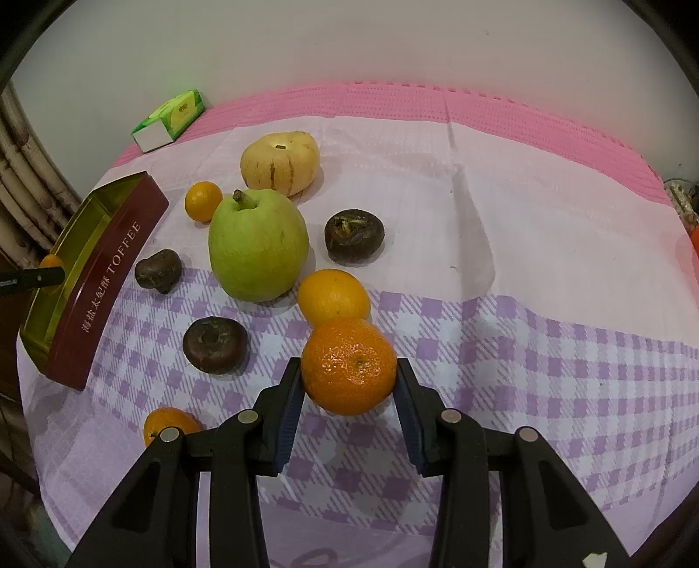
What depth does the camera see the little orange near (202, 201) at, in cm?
Maybe 19.4 cm.
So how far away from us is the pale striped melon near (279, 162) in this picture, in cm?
The pale striped melon near (279, 162) sits about 17.5 cm away.
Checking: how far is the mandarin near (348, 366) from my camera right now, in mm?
It's roughly 96 mm from the lens.
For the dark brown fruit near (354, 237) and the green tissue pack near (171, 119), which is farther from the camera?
The green tissue pack sits farther back.
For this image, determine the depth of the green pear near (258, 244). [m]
Looks like 0.125 m.
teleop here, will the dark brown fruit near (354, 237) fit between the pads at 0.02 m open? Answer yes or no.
no
